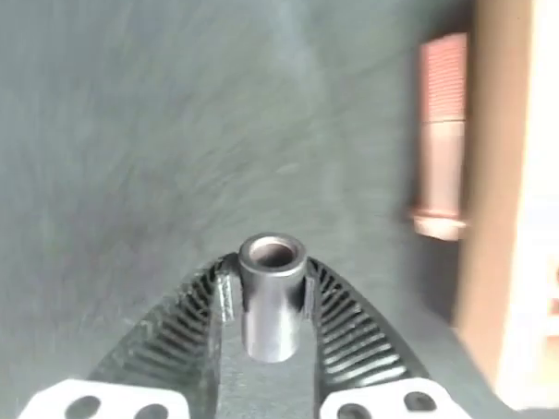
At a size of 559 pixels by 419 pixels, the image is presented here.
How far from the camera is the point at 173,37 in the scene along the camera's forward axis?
151 mm

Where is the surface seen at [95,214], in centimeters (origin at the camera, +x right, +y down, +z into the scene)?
(-7.7, 0.2, 17.5)

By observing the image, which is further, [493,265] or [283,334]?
[493,265]

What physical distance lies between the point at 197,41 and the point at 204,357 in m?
0.111

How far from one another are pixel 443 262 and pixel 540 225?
0.059m

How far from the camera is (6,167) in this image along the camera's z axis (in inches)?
6.46

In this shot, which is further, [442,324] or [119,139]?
[442,324]

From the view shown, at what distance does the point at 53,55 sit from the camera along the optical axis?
0.150 metres

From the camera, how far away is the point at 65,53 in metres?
0.150

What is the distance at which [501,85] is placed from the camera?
0.493 ft

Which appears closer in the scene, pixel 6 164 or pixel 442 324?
pixel 6 164

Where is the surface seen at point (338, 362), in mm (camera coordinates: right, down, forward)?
(13, 33, 91)

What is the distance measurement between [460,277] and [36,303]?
0.194m

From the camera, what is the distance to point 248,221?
182 mm

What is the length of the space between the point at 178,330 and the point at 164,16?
109 mm

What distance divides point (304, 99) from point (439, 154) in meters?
0.060

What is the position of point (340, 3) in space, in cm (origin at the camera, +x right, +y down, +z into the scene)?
(2.2, -7.4, 15.0)

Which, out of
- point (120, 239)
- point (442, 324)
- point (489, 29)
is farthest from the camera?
point (442, 324)

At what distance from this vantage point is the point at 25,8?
0.471 feet

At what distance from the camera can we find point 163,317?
0.104 m

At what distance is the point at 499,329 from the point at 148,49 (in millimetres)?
171

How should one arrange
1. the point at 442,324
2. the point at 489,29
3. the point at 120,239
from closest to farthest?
the point at 489,29
the point at 120,239
the point at 442,324

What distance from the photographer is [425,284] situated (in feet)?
0.666
